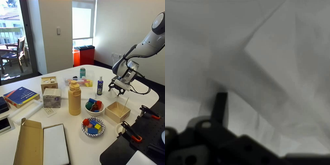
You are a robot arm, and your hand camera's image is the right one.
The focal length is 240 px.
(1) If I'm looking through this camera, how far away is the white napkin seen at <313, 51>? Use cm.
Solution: About 17.5 cm.
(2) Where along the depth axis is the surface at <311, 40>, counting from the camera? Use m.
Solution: It's roughly 0.171 m from the lens.
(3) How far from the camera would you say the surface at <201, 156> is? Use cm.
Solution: Looks like 11.6 cm.
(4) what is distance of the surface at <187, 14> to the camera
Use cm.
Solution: The depth is 13.3 cm.
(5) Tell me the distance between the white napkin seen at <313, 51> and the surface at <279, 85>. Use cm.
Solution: Best guess: 3.6 cm.
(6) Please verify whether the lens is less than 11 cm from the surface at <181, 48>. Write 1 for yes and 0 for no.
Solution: 0
